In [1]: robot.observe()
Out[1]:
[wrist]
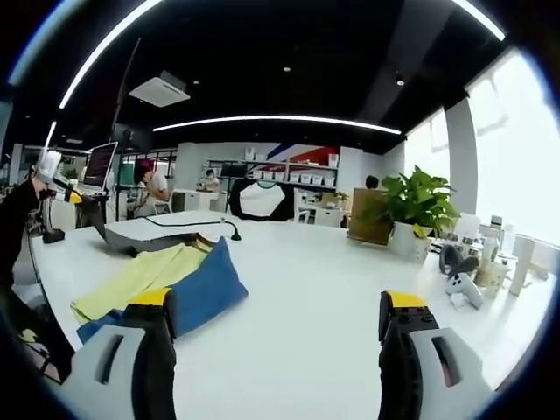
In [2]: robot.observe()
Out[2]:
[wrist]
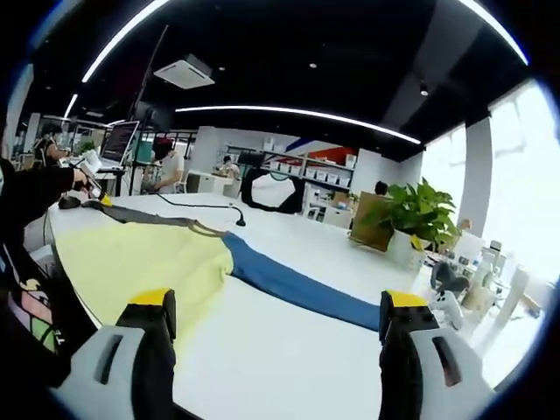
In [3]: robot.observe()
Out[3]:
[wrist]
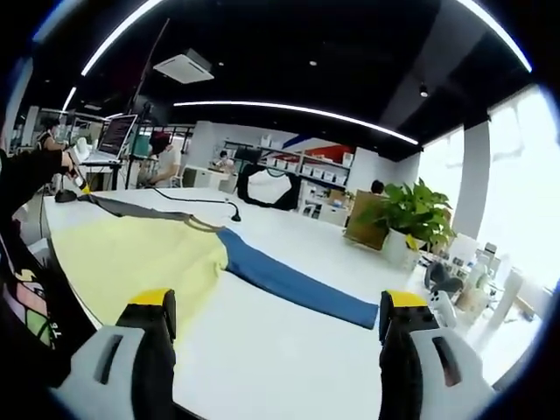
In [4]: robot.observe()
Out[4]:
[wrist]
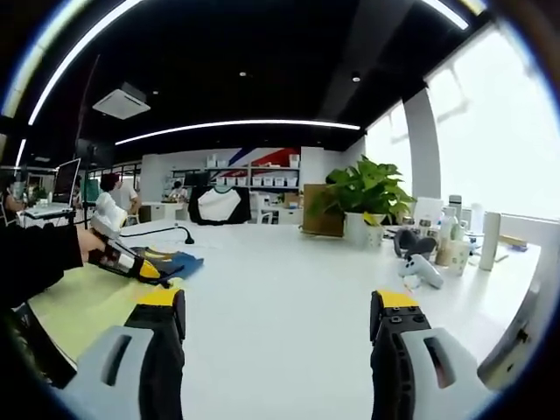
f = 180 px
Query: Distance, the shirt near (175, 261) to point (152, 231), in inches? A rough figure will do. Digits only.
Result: 19
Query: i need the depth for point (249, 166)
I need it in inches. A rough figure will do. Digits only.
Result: 207
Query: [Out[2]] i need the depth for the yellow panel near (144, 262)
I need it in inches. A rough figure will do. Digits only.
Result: 10
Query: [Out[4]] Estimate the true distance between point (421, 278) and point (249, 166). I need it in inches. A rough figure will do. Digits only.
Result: 208
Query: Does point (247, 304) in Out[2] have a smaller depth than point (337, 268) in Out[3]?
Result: yes
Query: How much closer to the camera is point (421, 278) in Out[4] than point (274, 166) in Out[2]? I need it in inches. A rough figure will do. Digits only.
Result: 207
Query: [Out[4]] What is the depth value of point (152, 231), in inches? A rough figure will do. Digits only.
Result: 30
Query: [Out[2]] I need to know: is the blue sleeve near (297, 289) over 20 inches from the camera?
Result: no
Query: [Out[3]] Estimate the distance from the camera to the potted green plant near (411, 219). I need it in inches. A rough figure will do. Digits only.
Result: 22
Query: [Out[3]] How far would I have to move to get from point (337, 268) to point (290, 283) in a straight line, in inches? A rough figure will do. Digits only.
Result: 8
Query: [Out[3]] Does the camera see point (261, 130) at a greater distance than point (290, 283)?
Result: yes
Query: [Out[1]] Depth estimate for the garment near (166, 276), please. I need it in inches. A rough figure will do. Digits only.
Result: 12
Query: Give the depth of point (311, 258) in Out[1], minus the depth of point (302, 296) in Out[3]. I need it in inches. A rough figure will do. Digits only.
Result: 9
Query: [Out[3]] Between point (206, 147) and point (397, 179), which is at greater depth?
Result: point (206, 147)
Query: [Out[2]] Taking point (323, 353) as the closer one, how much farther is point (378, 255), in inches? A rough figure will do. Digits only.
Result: 20
